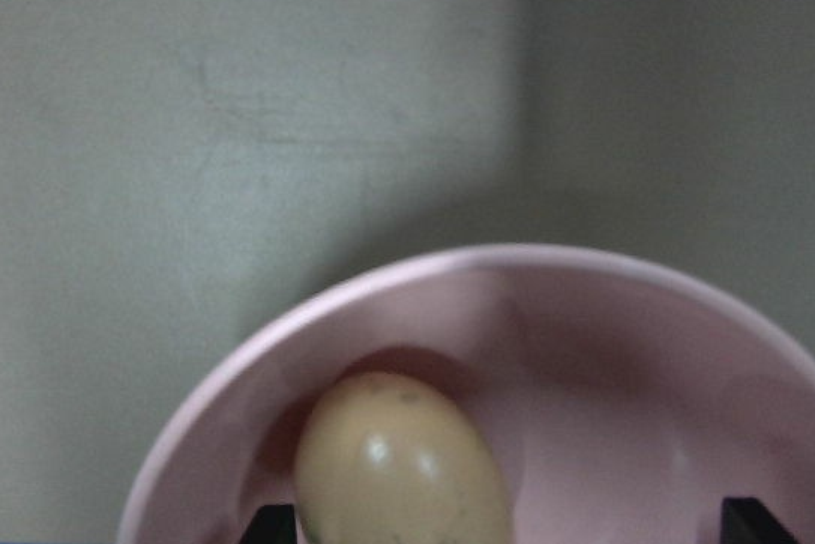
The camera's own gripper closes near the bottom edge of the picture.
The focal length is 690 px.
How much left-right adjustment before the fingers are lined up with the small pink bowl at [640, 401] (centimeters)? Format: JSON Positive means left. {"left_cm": -3.1}
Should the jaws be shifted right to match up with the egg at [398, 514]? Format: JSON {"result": false}
